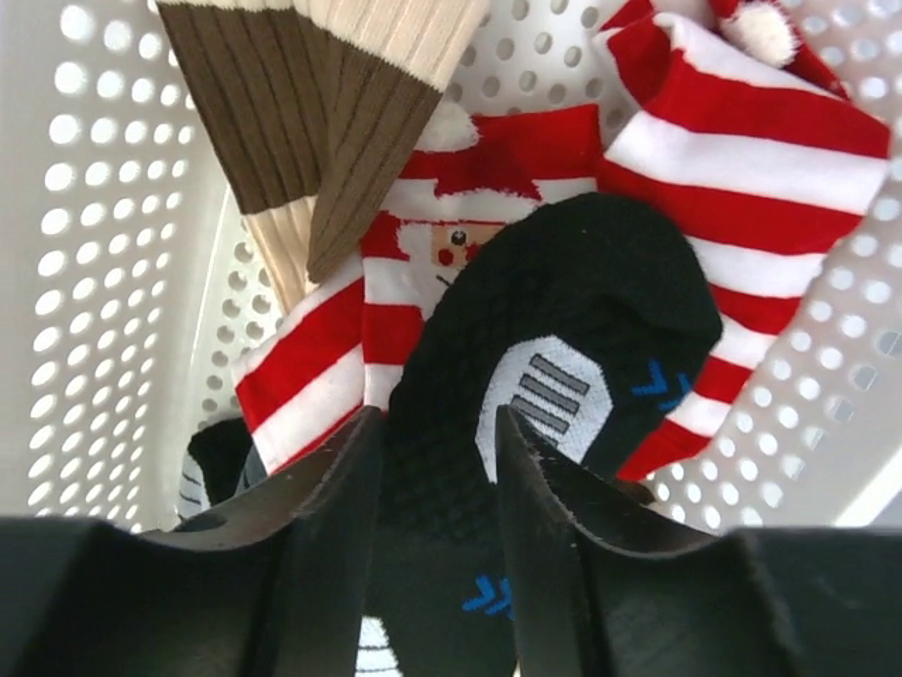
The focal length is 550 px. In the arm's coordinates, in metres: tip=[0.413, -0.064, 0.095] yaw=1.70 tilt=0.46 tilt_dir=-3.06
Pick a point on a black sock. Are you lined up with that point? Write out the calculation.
Black sock: at (592, 270)
Going straight down, the gripper lands at: (436, 390)
Error right in the image: about 0.044 m
Error up in the image: about 0.036 m
Image right, in the arm's axes = (cos(yaw), sin(yaw)) = (cos(1.70), sin(1.70)) = (-0.129, 0.992)
Image up, in the arm's axes = (-sin(yaw), cos(yaw)) = (-0.992, -0.129)
Move = error right * image right + error up * image up = 0.044 * (-0.129, 0.992) + 0.036 * (-0.992, -0.129) = (-0.041, 0.039) m
New position = tip + move = (0.413, -0.064) + (-0.041, 0.039) = (0.372, -0.025) m
Length of the move = sqrt((-0.041)^2 + 0.039^2) = 0.057 m
Lined up (within 0.02 m)? 0.057 >= 0.02, so no
